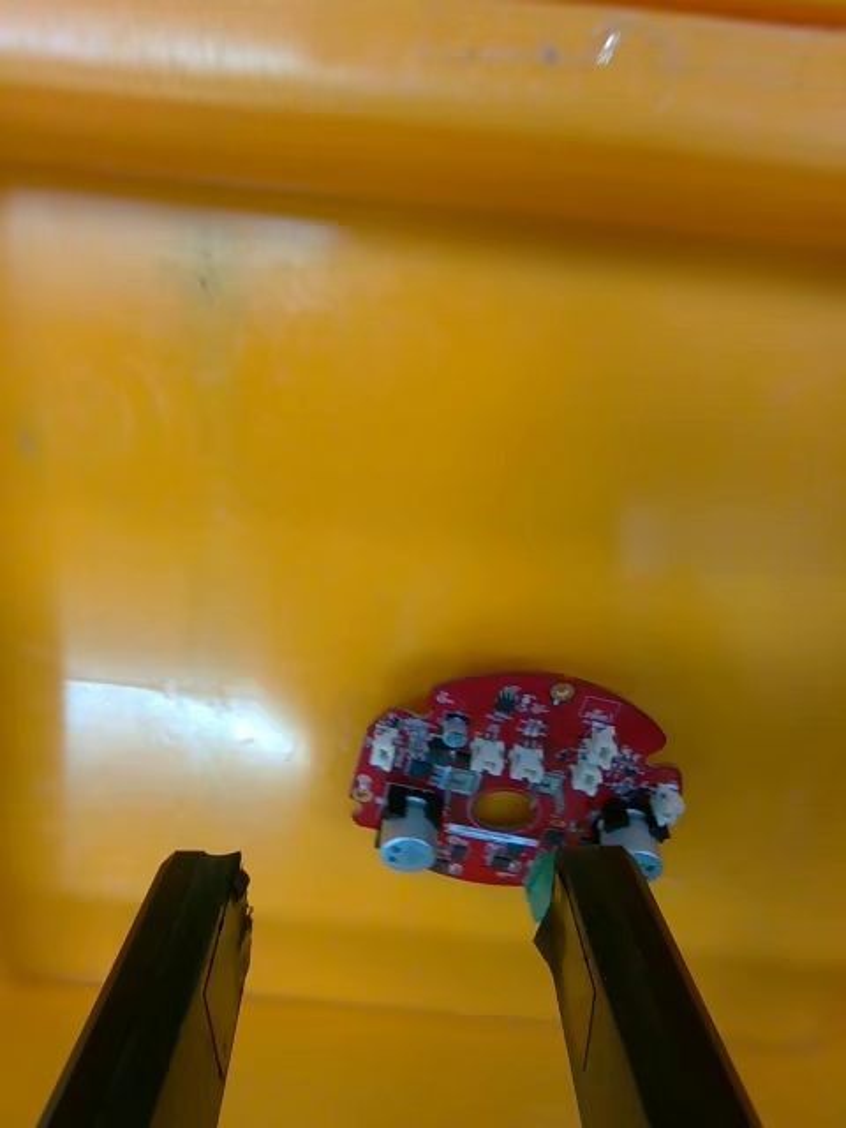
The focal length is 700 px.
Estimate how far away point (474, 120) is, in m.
0.090
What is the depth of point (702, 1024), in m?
0.071
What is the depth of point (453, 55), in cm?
8.6
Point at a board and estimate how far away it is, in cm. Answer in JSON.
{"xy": [513, 792], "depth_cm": 20.2}
